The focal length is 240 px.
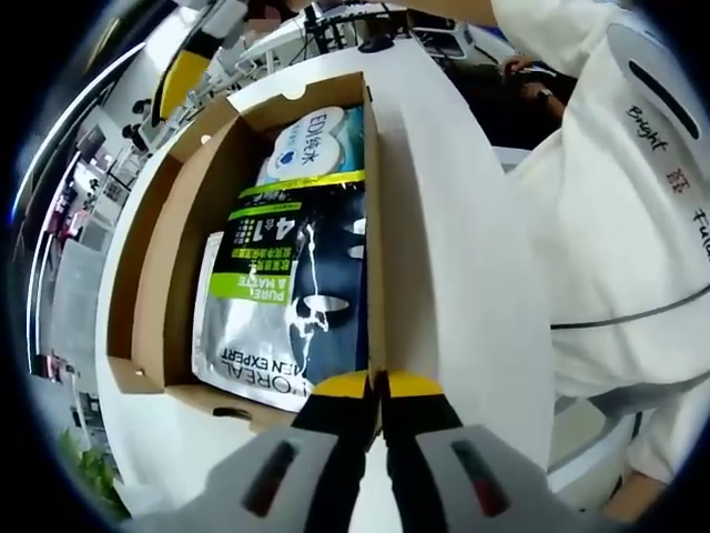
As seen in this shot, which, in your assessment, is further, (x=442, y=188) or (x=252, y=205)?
(x=442, y=188)

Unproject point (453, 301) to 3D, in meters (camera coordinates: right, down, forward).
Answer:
(0.065, 0.025, 0.180)

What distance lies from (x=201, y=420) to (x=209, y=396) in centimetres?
15.9

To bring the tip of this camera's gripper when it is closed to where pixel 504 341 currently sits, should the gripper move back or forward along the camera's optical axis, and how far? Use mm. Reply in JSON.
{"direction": "forward", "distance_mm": 36}

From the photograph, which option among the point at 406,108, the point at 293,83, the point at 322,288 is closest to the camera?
the point at 322,288

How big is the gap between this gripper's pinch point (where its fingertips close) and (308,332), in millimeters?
37

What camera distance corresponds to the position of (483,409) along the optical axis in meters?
0.146

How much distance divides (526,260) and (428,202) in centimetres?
10.8

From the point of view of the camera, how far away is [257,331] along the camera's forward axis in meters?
0.128

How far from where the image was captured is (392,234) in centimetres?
21.1

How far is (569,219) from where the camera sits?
0.168 metres

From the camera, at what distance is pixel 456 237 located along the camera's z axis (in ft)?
0.648

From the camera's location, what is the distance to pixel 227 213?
193 millimetres

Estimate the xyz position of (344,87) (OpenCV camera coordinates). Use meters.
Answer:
(-0.029, -0.189, 0.186)

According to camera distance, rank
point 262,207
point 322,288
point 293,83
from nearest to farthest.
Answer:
point 322,288 < point 262,207 < point 293,83

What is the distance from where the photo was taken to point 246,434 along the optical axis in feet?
0.558

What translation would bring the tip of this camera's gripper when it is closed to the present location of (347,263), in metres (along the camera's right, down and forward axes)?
(-0.012, -0.054, 0.011)

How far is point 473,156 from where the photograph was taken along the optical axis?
8.83 inches

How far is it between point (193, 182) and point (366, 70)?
0.403 m

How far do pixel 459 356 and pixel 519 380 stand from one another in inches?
2.29

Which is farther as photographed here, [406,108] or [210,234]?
[406,108]

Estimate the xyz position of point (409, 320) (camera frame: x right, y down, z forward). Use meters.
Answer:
(0.030, 0.040, 0.183)

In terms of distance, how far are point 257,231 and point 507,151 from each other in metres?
0.400

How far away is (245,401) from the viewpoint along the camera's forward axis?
0.115 m

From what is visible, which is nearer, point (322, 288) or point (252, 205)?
point (322, 288)

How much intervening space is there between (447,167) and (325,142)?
0.131 meters

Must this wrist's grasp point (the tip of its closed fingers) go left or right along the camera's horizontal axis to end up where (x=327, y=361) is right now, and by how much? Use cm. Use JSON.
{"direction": "left", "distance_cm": 2.2}
